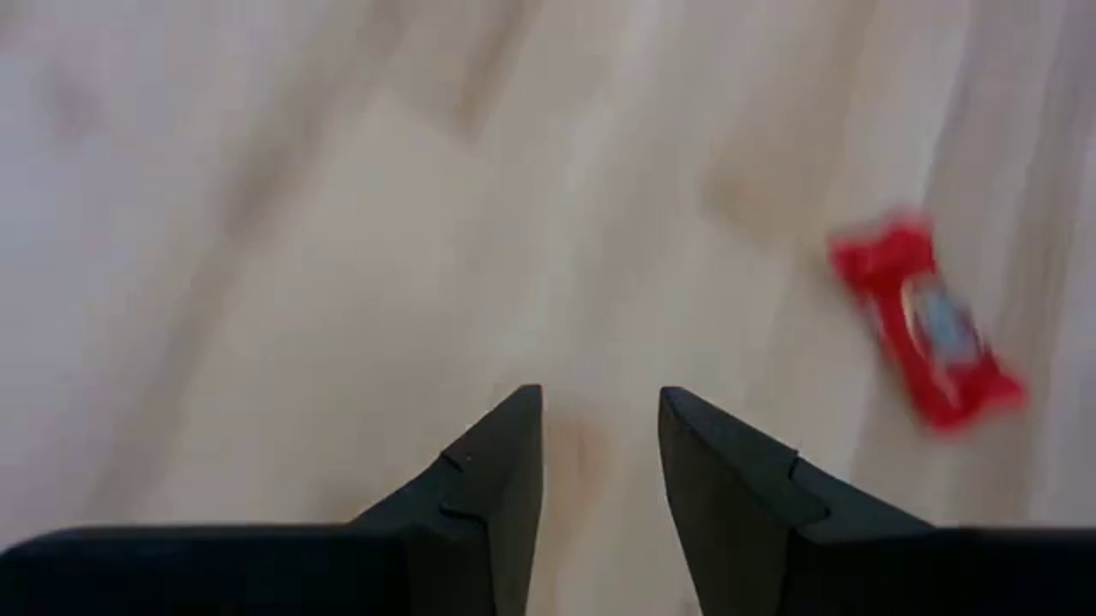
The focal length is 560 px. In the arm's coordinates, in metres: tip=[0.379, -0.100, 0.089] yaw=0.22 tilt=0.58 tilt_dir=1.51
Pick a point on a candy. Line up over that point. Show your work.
Candy: pixel (956, 379)
Where the gripper would land: (537, 420)
Error right in the image ≈ 0.154 m
Error up in the image ≈ 0.015 m
Image right, in the arm's axes = (cos(yaw), sin(yaw)) = (cos(0.22), sin(0.22)) = (0.976, 0.218)
Image up, in the arm's axes = (-sin(yaw), cos(yaw)) = (-0.218, 0.976)
Move = error right × image right + error up × image up = 0.154 × (0.976, 0.218) + 0.015 × (-0.218, 0.976) = (0.147, 0.048) m
Target = tip + move = (0.379, -0.100) + (0.147, 0.048) = (0.526, -0.052) m
Distance to move = √(0.147² + 0.048²) = 0.155 m
Lined up before moving (within 0.02 m)? 0.155 ≥ 0.02, so no
